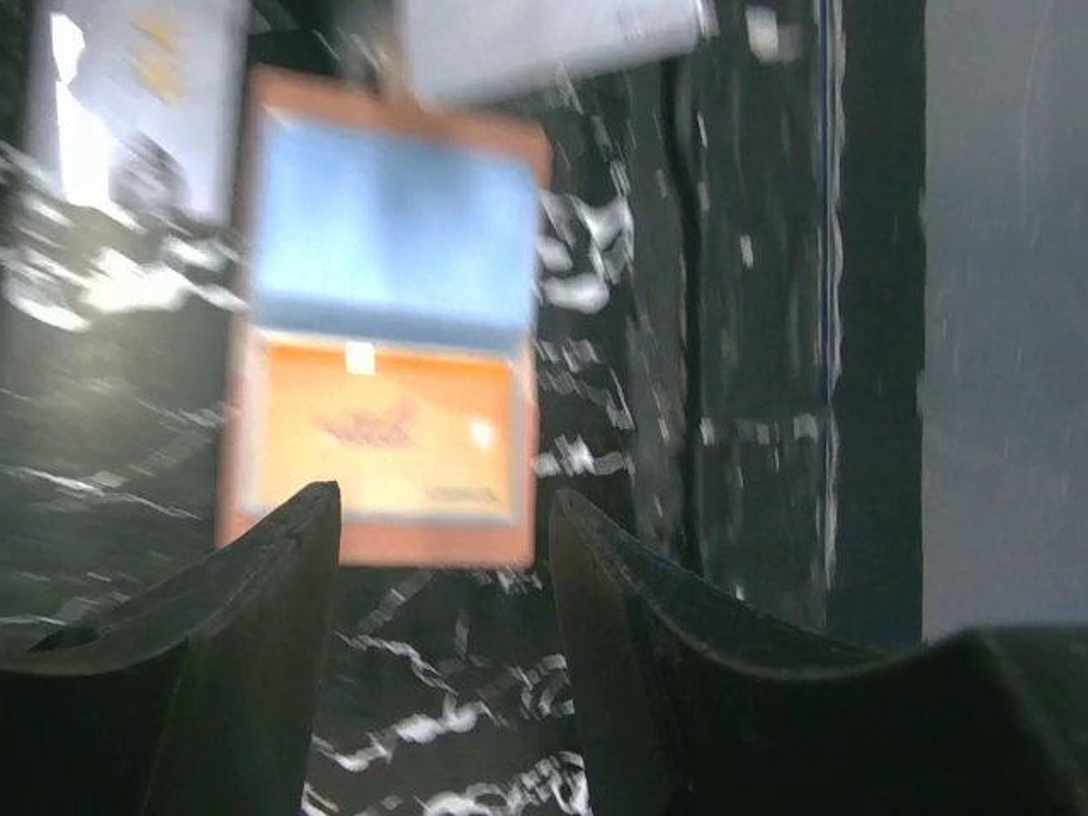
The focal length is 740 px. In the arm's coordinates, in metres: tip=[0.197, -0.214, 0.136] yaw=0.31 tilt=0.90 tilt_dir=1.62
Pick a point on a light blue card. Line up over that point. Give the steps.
Light blue card: pixel (398, 220)
Spot straight below the gripper: (353, 464)
Gap right in the picture ≈ 0.016 m
Gap up in the picture ≈ 0.082 m
Picture right, in the arm's axes = (cos(yaw), sin(yaw)) = (cos(0.31), sin(0.31)) = (0.952, 0.305)
Picture up, in the arm's axes = (-sin(yaw), cos(yaw)) = (-0.305, 0.952)
Move = gap right * picture right + gap up * picture up = 0.016 * (0.952, 0.305) + 0.082 * (-0.305, 0.952) = (-0.010, 0.083) m
Goal = tip + move = (0.197, -0.214) + (-0.010, 0.083) = (0.187, -0.131) m
Distance to move = sqrt((-0.010)^2 + 0.083^2) = 0.084 m
Lined up already (within 0.02 m)? 0.084 >= 0.02, so no
